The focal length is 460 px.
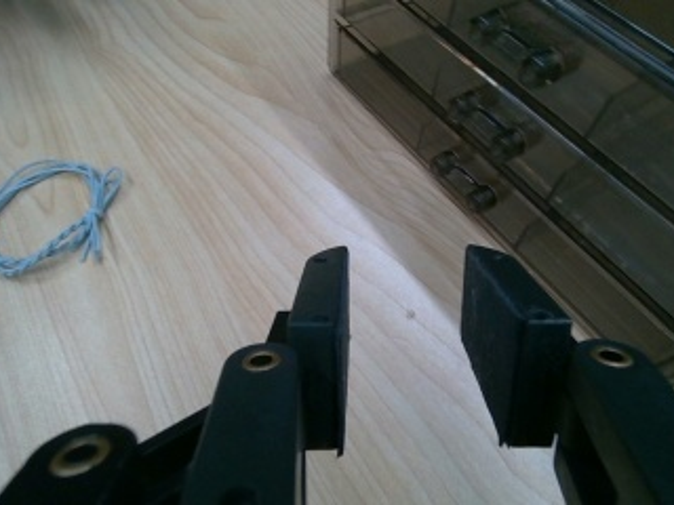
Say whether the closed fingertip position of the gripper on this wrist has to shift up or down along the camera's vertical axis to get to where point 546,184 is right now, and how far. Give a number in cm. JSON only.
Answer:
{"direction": "up", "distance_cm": 3.3}

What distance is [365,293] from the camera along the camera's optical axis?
199 mm

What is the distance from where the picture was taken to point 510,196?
190 mm

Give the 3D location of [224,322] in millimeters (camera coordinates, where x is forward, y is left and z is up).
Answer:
(191, 46, -29)

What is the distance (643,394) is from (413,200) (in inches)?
6.81

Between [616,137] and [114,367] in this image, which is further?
[114,367]

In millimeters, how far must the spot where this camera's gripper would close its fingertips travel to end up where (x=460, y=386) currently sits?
87

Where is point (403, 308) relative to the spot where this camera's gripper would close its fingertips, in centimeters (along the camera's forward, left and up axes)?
(8.4, -1.2, -1.7)

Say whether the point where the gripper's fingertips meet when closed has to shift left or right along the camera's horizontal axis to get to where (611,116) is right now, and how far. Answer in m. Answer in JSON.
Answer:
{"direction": "right", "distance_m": 0.069}

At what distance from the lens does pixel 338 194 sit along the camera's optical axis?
22.6cm

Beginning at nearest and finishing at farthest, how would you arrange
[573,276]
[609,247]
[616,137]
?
[616,137] → [609,247] → [573,276]

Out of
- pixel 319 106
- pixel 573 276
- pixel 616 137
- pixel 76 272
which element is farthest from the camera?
pixel 319 106

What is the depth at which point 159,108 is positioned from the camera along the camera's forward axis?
25.6 cm

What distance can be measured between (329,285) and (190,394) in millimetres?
115

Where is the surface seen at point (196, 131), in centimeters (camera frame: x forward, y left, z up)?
(24.7, 7.4, 6.4)

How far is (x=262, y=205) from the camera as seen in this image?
223mm

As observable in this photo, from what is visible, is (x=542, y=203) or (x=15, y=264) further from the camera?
(x=15, y=264)

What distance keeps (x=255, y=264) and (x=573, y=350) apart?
0.16 m

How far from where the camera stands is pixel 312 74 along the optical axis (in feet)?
0.90

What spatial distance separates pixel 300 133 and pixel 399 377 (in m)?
0.14

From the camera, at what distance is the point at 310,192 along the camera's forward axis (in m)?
0.23

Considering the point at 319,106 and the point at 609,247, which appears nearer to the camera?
the point at 609,247

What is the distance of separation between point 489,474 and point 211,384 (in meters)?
0.11

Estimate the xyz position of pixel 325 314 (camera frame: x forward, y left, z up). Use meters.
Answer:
(0.076, 0.002, -0.010)

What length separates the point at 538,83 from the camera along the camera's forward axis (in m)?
0.14

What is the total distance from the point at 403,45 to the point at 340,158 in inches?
2.47

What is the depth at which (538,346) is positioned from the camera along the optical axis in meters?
0.07
